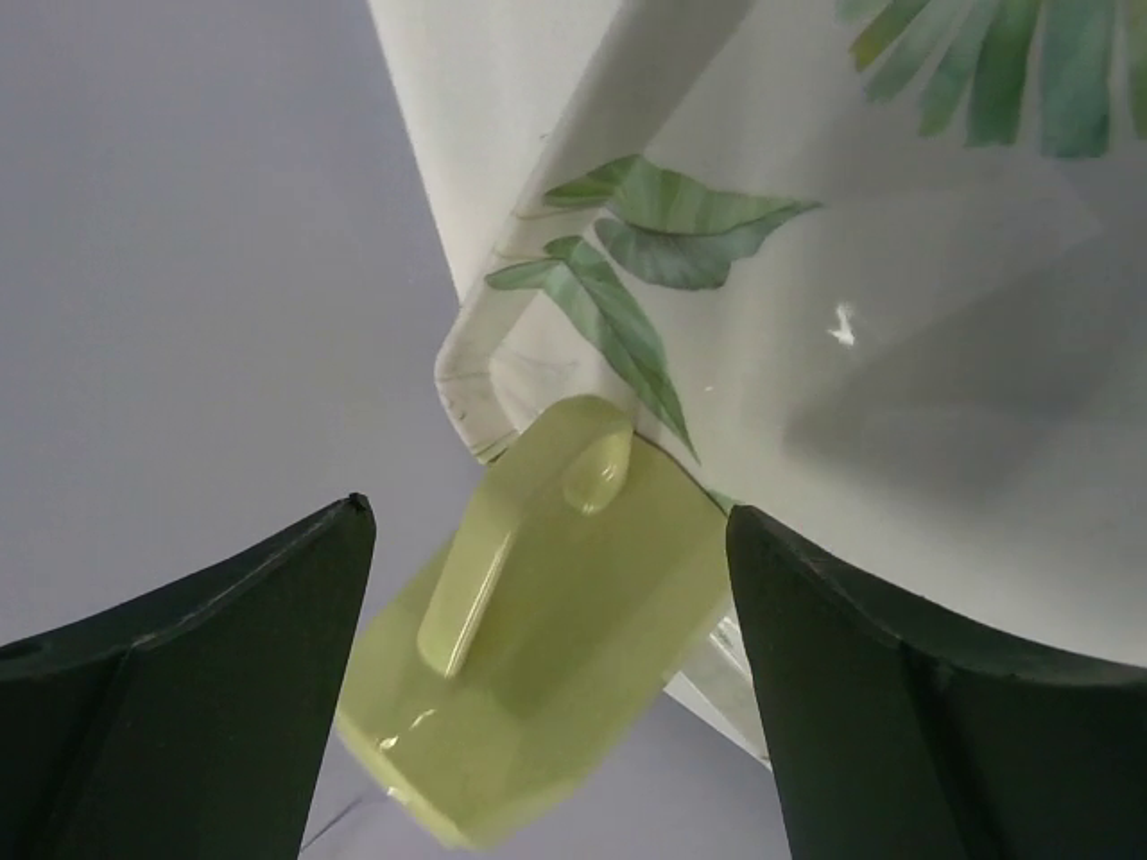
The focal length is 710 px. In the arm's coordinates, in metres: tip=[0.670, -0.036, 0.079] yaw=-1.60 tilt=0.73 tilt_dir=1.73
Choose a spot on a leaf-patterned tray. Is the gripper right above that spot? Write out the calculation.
Leaf-patterned tray: pixel (827, 233)
Spot straight below the gripper: (693, 374)
Error right in the image ≈ 0.018 m
Error up in the image ≈ 0.055 m
Image right, in the arm's axes = (cos(yaw), sin(yaw)) = (cos(-1.60), sin(-1.60)) = (-0.029, -1.000)
Image up, in the arm's axes = (-sin(yaw), cos(yaw)) = (1.000, -0.029)
Move = error right × image right + error up × image up = 0.018 × (-0.029, -1.000) + 0.055 × (1.000, -0.029) = (0.054, -0.020) m
Target = tip + move = (0.670, -0.036) + (0.054, -0.020) = (0.724, -0.056) m
Distance to move = √(0.054² + (-0.020)²) = 0.058 m
Lined up (within 0.02 m)? 0.058 ≥ 0.02, so no
